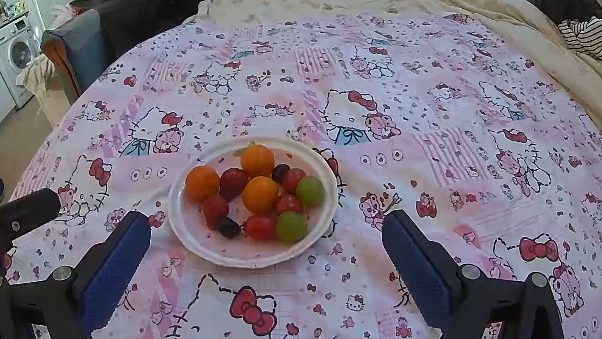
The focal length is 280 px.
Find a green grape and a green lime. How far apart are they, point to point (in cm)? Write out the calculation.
Green grape: at (311, 192), depth ~ 30.4 cm
Green lime: at (291, 228), depth ~ 27.7 cm
Difference across the image ~ 4.0 cm
Depth difference = 30.4 - 27.7 = 2.7 cm
Straight-line distance = sqrt(difference across the image**2 + depth difference**2) = sqrt(4.0**2 + 2.7**2) = 4.8 cm
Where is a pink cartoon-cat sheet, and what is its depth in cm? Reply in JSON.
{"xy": [428, 116], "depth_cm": 39.0}
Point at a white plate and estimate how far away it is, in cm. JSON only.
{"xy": [240, 252], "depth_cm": 28.1}
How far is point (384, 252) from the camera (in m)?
0.239
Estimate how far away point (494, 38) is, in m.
0.594
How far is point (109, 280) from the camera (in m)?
0.074
